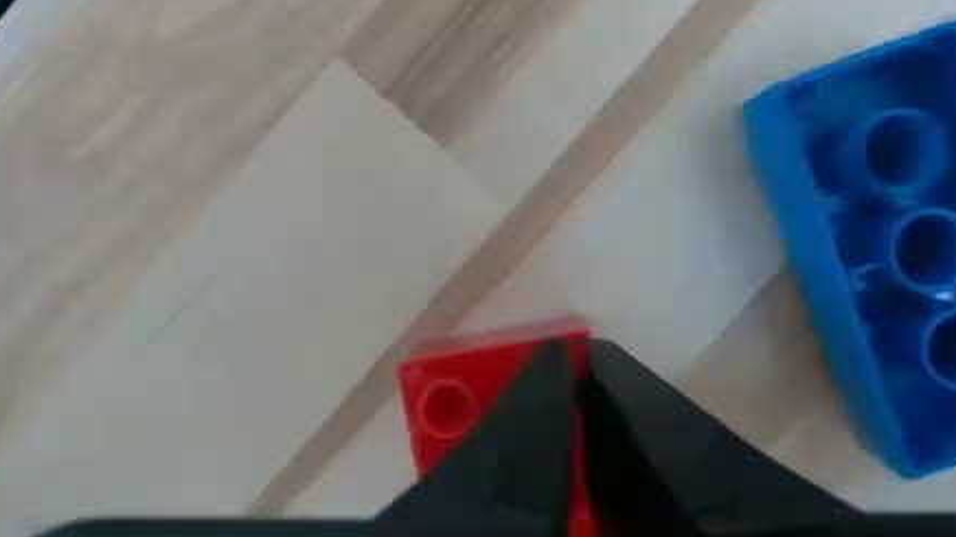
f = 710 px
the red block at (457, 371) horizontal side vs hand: Left
